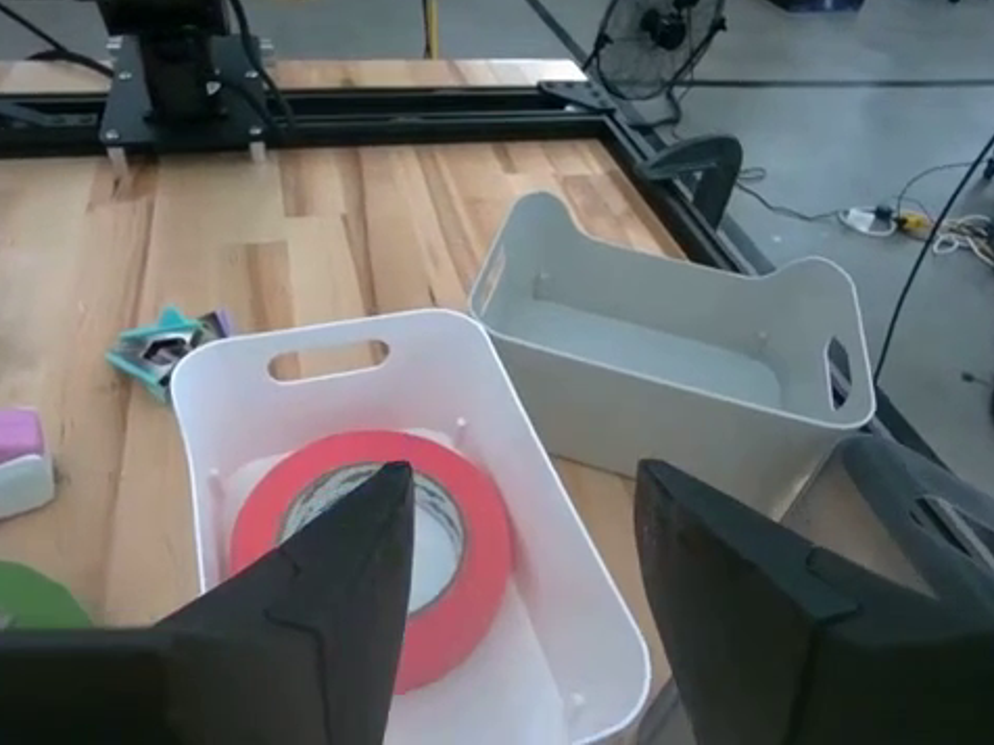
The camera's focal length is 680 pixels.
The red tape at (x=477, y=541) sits 0.193 meters from the gripper's fingertips.
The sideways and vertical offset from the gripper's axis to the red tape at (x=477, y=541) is 0.007 meters left and 0.116 meters down.
